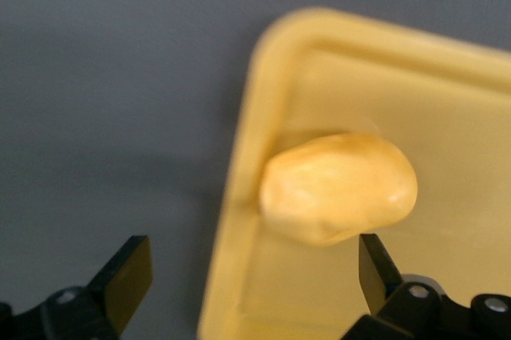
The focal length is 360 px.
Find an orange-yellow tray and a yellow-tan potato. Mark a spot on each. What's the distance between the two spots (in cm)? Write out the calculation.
Orange-yellow tray: pixel (479, 129), depth ≈ 25.0 cm
Yellow-tan potato: pixel (339, 188), depth ≈ 21.7 cm
Offset in the image plane ≈ 11.0 cm
Depth offset = 25.0 − 21.7 = 3.3 cm
Straight-line distance = √(offset in the image plane² + depth offset²) = √(11.0² + 3.3²) = 11.5 cm
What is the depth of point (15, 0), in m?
0.218
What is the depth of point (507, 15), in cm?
22.9
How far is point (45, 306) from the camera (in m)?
0.101
